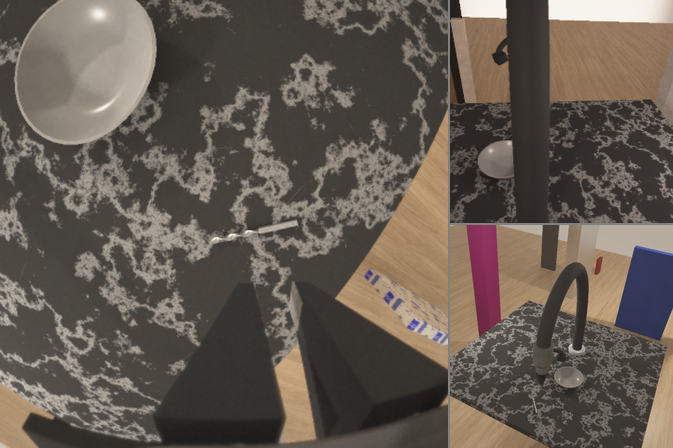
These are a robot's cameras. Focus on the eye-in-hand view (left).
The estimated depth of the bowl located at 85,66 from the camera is 20.3 cm.
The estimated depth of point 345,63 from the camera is 20.5 cm.
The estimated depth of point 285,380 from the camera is 134.1 cm.
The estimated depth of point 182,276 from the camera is 27.2 cm.
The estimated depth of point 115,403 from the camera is 34.8 cm.
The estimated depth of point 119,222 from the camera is 25.4 cm.
